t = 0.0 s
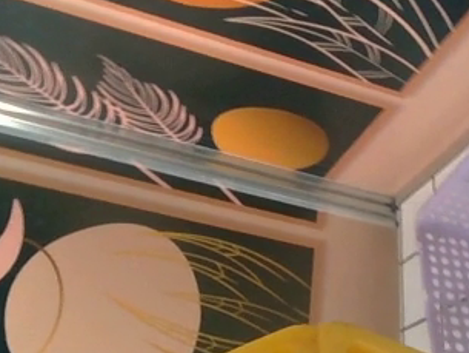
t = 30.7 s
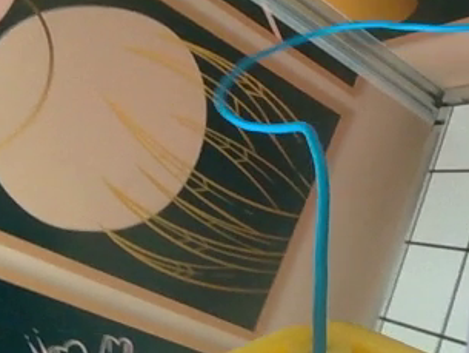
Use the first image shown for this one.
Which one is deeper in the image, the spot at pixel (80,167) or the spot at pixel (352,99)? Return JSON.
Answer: {"estimate": "spot at pixel (80,167)"}
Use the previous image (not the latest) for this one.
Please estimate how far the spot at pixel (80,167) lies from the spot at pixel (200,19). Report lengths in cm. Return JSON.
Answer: {"estimate_cm": 33.4}
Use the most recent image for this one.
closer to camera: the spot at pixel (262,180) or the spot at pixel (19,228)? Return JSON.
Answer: {"estimate": "spot at pixel (19,228)"}
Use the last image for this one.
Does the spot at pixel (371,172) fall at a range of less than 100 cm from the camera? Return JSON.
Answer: {"estimate": true}
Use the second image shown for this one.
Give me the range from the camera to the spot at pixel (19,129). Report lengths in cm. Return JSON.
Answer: {"estimate_cm": 65.7}
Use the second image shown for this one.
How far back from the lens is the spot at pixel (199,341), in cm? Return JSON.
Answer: {"estimate_cm": 74.4}
